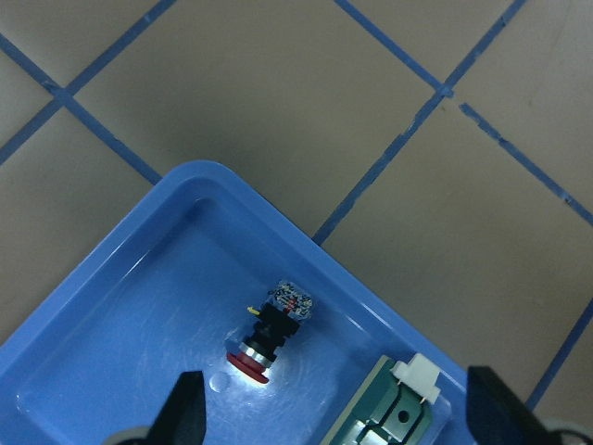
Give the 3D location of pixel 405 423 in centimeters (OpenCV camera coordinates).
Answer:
(7.6, 14.6, 31.0)

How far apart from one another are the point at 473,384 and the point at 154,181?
288 mm

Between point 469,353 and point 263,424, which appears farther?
point 469,353

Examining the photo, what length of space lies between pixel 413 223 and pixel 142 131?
24.5 centimetres

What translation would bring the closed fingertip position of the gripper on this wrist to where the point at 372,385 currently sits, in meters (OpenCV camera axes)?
(0.044, 0.068, 0.172)

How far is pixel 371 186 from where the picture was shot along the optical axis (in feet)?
1.24

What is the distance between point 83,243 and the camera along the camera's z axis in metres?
0.34

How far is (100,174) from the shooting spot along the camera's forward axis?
1.128ft

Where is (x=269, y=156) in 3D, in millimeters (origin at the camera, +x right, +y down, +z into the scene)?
(-27, -56, 368)

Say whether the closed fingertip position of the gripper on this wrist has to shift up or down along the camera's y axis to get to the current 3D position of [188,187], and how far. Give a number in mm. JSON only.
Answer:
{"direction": "up", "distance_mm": 85}

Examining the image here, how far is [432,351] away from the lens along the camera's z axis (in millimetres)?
334

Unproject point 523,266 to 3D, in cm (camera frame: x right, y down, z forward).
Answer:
(20.3, 4.1, 39.0)

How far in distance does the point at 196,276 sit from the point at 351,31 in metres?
0.26

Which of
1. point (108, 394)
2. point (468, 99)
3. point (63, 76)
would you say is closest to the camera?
point (108, 394)

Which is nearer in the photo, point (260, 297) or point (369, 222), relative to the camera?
point (260, 297)

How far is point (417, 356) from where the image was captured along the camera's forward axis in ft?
1.07

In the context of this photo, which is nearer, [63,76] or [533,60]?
[63,76]

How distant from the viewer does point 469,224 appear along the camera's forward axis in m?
0.39

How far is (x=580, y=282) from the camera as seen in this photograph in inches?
15.64

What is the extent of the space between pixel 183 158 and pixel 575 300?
37.5cm

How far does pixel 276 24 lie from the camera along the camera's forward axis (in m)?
0.39

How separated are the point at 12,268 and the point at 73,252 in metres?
0.04

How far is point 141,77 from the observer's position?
1.182 ft

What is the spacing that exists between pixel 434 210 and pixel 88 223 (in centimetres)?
29.1

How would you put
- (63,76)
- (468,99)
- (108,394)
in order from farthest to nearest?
(468,99) > (63,76) > (108,394)

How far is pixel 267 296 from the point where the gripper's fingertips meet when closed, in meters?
0.19

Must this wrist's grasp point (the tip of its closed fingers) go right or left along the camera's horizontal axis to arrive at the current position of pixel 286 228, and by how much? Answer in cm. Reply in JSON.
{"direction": "left", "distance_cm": 2.3}
